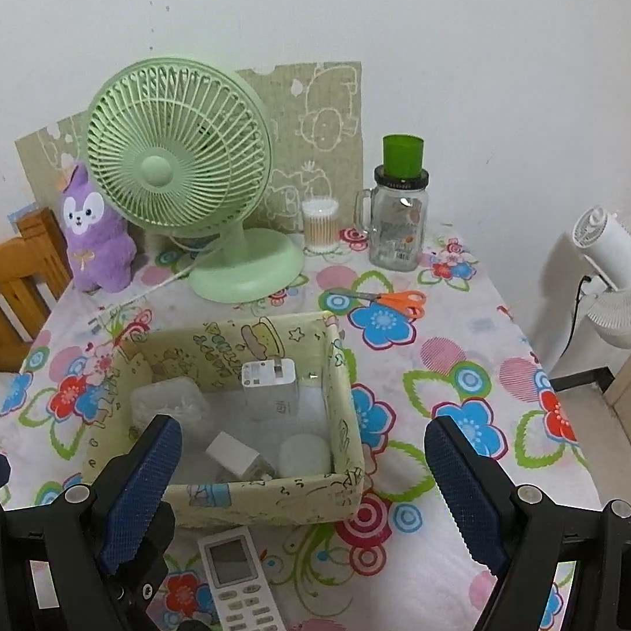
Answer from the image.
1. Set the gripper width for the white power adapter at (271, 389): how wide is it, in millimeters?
approximately 46 millimeters
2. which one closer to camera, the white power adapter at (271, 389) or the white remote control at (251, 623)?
the white remote control
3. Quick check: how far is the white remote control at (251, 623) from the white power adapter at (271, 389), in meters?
approximately 0.194 meters
